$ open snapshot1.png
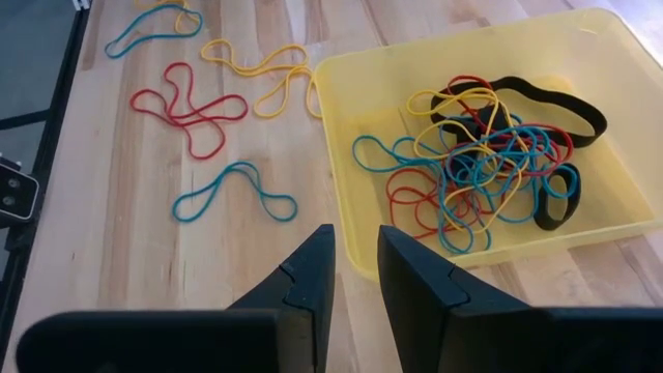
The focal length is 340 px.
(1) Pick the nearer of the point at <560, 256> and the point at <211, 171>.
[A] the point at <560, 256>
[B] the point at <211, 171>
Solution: A
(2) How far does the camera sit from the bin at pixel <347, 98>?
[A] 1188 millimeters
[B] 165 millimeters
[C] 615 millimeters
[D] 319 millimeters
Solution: D
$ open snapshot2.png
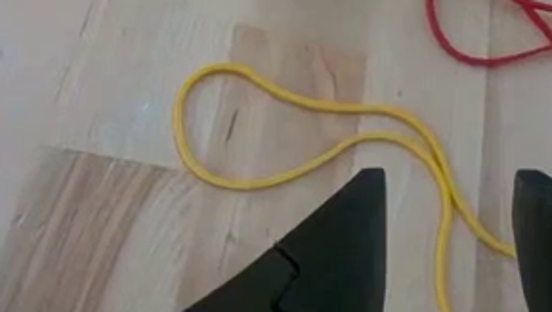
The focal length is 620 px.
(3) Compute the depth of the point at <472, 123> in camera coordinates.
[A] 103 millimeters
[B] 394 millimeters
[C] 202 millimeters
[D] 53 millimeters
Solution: C
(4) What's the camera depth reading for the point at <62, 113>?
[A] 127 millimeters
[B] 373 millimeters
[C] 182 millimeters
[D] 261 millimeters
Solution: C
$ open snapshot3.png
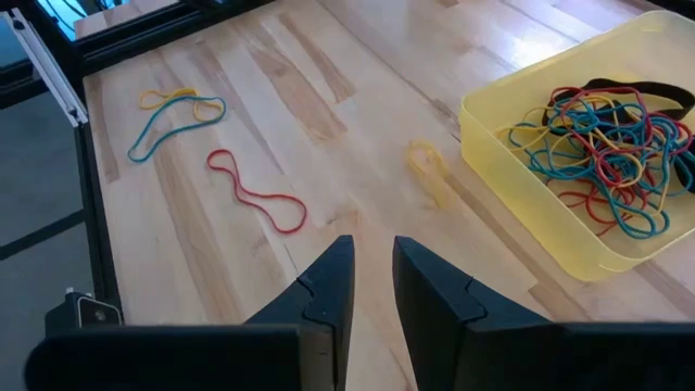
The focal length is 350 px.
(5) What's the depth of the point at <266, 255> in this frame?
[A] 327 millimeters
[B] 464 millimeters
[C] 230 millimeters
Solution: A
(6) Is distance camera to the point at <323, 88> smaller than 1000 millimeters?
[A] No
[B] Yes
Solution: B
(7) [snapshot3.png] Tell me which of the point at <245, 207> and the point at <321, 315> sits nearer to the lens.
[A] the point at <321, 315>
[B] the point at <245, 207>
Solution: A
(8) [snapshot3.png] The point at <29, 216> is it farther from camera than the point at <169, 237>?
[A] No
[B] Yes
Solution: B
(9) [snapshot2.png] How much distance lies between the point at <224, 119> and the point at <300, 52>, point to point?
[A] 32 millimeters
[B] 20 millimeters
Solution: A
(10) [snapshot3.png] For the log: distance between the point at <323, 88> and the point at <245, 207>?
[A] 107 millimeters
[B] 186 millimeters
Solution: B
